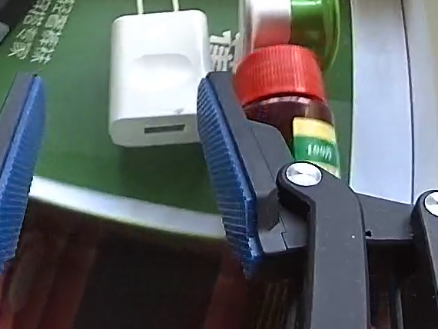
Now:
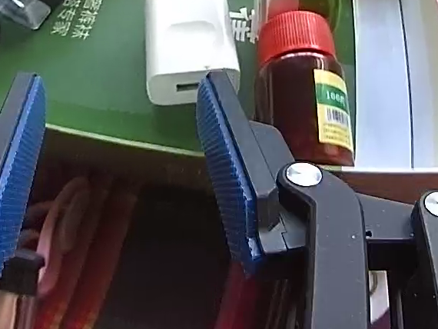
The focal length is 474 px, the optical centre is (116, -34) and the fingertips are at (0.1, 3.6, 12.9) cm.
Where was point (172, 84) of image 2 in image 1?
[139, 128]
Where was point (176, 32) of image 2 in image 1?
[145, 66]
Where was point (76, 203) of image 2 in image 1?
[28, 260]
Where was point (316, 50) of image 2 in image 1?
[302, 94]
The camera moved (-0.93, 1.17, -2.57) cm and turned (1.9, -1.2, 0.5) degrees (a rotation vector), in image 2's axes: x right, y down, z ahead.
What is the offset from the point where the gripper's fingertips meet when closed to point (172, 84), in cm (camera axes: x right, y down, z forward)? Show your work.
In image 1: (139, 128)
Lens distortion: small
Without the rotation = (139, 128) rotated by (-1.9, 1.2, -0.5) degrees = (151, 146)
Shift in y = 146 − 84 = 62 px
Pixels from centre = 146 − (-34) = 180 px
Depth = (focal length × move down − pixels from centre × move ahead) ÷ shift = (474 × 1.17 − 180 × (-2.57)) ÷ 62 = (554.58 − (-462.6)) ÷ 62 = 1017.18 ÷ 62 = 16.4 cm
Right of the camera = (x − centre x) × depth ÷ focal length = (172 − 116) × 16.4 ÷ 474 = 1.9 cm
Down from the camera = (y − centre y) × depth ÷ focal length = (84 − (-34)) × 16.4 ÷ 474 = 4.1 cm
Offset = (right, down, depth) − fingertips = (1.9, 4.1, 16.4) − (0.1, 3.6, 12.9) = (1.8, 0.5, 3.5) cm
Between the fingers? no
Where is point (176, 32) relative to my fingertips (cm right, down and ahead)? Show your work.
In image 1: (145, 66)
Lens distortion: small
Without the rotation = (145, 66) rotated by (-1.9, 1.2, -0.5) degrees = (156, 82)
Shift in y = 82 − 32 = 50 px
Pixels from centre = 82 − (-34) = 116 px
Depth = (focal length × move down − pixels from centre × move ahead) ÷ shift = (474 × 1.17 − 116 × (-2.57)) ÷ 50 = (554.58 − (-298.12)) ÷ 50 = 852.7 ÷ 50 = 17.1 cm
Right of the camera = (x − centre x) × depth ÷ focal length = (176 − 116) × 17.1 ÷ 474 = 2.2 cm
Down from the camera = (y − centre y) × depth ÷ focal length = (32 − (-34)) × 17.1 ÷ 474 = 2.4 cm
Offset = (right, down, depth) − fingertips = (2.2, 2.4, 17.1) − (0.1, 3.6, 12.9) = (2.1, -1.2, 4.2) cm
Between the fingers? no
